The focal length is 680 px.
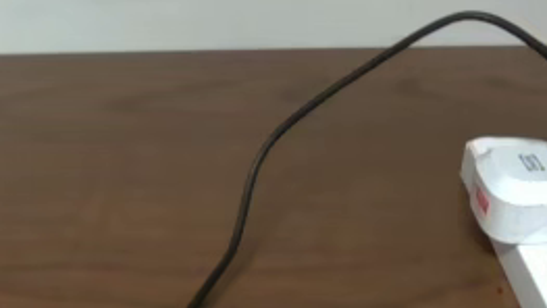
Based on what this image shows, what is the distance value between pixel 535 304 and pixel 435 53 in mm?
333

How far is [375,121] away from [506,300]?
0.630ft

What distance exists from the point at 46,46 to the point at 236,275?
1.179ft

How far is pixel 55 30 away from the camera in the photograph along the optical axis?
0.609 metres

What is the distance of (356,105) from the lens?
20.68 inches

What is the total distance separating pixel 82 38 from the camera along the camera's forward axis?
61.3 cm

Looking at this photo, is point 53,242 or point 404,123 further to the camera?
point 404,123

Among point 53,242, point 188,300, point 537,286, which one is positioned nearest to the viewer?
point 537,286

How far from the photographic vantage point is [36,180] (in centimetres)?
44.2

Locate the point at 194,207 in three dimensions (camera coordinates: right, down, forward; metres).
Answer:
(-0.049, 0.033, 0.414)

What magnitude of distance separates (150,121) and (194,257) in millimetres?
164

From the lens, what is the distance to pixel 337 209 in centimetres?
41.1

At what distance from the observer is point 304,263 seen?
0.369 meters

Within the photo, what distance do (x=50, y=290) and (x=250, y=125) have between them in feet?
0.658

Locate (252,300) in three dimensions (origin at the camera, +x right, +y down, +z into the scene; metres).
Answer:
(-0.011, 0.075, 0.344)

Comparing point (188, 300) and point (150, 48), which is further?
point (150, 48)

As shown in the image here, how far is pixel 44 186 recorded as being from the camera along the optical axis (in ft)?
1.426

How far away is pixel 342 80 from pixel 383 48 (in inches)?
3.97

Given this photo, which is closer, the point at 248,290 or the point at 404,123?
the point at 248,290

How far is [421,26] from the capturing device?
24.07 inches

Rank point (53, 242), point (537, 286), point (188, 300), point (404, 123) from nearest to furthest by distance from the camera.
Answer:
1. point (537, 286)
2. point (188, 300)
3. point (53, 242)
4. point (404, 123)

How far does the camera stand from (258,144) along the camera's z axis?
0.479 metres

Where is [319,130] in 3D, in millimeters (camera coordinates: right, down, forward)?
(33, -17, 494)
